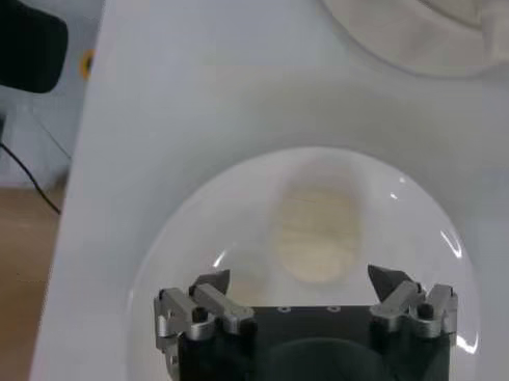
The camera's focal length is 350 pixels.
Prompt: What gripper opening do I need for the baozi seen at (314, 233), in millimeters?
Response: about 80mm

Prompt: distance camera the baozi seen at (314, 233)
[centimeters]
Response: about 31.2cm

